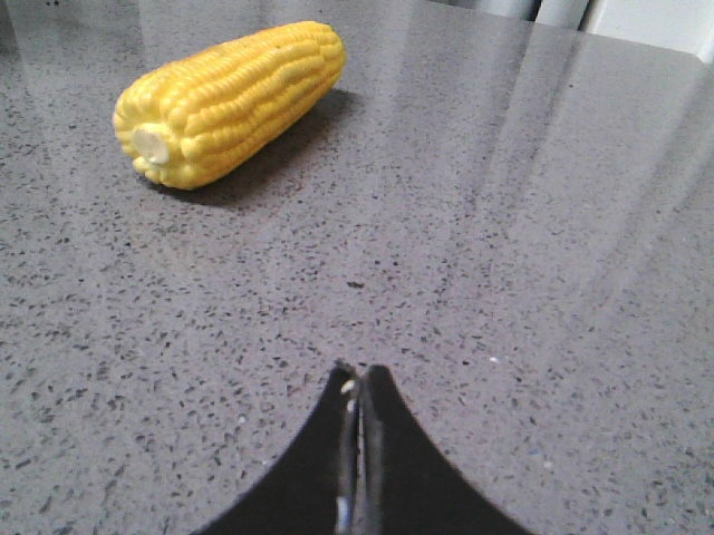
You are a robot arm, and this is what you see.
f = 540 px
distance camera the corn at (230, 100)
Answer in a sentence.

The corn at (230, 100) appears at a camera distance of 8.8 inches.

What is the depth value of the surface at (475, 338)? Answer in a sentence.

The surface at (475, 338) has a depth from the camera of 7.6 inches.

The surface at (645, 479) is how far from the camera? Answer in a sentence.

The estimated depth of the surface at (645, 479) from the camera is 6.3 inches.

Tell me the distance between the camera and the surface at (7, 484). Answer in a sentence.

From the viewpoint of this photo, the surface at (7, 484) is 5.1 inches away.

